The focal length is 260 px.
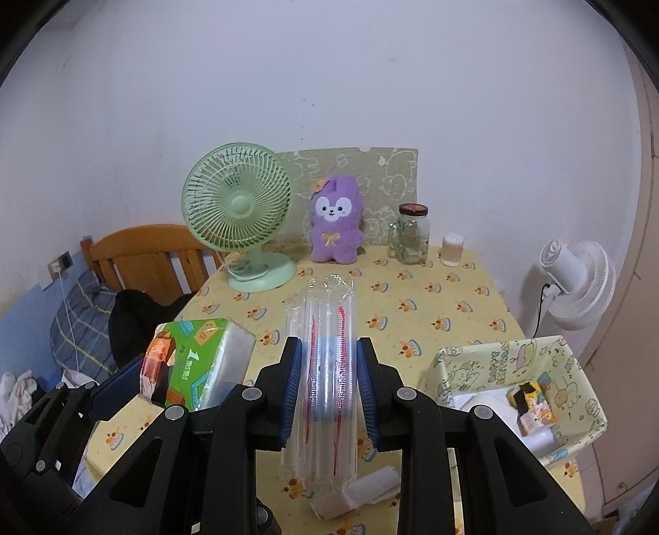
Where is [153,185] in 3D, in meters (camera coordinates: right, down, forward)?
(-0.614, -0.298, 0.709)

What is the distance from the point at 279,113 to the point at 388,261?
0.49 meters

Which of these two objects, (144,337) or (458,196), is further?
(144,337)

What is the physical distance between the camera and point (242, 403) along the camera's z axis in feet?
0.23

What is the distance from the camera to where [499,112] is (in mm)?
487

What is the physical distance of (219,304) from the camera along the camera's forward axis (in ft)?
1.71

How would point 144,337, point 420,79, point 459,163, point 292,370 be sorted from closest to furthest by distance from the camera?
point 292,370
point 420,79
point 459,163
point 144,337

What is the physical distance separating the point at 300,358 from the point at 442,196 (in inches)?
26.16

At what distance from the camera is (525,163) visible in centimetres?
53.5

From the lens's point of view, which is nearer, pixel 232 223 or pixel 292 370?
pixel 292 370

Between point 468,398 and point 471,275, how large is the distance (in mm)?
365

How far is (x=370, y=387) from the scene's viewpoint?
0.273 feet

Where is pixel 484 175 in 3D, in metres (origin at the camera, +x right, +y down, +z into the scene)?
(0.431, -0.263, 0.584)

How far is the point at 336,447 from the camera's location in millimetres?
92

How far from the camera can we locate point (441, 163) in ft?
1.96

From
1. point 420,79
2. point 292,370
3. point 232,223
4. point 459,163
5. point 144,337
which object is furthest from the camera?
point 144,337

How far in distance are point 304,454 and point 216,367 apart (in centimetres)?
5.6

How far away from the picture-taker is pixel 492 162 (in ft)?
1.84

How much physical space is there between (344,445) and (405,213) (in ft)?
1.80

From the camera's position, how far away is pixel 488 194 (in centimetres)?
60.7

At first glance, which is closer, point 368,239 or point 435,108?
point 435,108

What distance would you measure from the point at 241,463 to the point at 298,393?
58 mm

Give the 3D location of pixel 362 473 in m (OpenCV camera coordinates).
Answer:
(0.037, 0.225, 0.211)
